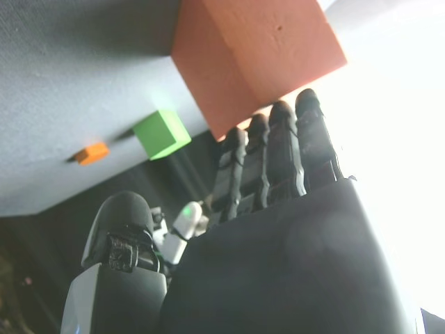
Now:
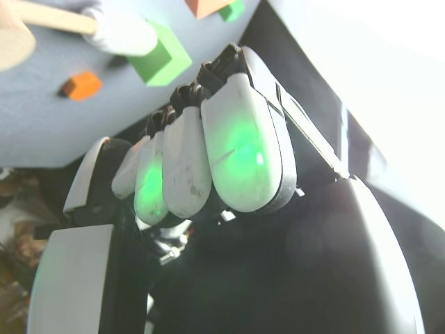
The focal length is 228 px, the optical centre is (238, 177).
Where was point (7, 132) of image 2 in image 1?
[9, 190]
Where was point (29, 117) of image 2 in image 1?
[34, 178]
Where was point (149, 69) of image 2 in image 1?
[156, 147]
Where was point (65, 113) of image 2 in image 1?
[65, 172]
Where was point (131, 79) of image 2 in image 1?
[131, 145]
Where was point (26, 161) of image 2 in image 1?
[8, 211]
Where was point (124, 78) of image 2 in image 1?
[127, 145]
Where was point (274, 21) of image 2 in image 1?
hidden
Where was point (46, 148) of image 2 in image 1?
[33, 200]
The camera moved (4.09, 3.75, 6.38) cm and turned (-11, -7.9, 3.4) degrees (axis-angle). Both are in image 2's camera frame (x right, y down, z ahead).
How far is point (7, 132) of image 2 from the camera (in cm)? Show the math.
Same point in image 1: (9, 190)
Lens distortion: too large to triangulate
Estimated depth ≈ 34.9 cm
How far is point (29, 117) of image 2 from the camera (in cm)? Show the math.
Same point in image 1: (34, 178)
Lens distortion: small
Without the rotation = (34, 178) rotated by (11, 7.9, -3.4) degrees = (82, 146)
Parallax in x = 82 - 29 = 53 px
Pixels from centre = 82 - 238 = -156 px
Depth = (focal length * move right - pixels from centre * move ahead) / parallax = (228 * 4.09 - (-156) * 6.38) / 53 = (932.52 - (-995.28)) / 53 = 1927.8 / 53 = 36.4 cm
